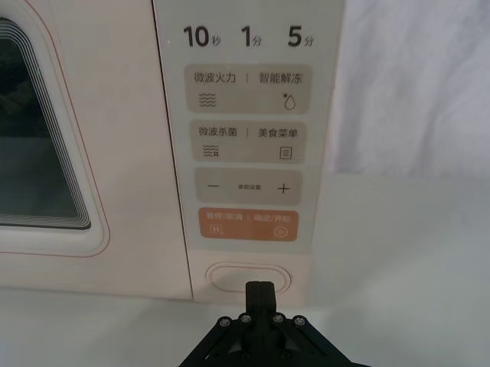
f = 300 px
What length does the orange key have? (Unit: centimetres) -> Measured end to end, the orange key is approximately 5.8 cm.
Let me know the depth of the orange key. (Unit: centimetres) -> From the look of it, the orange key is 17.7 cm from the camera.
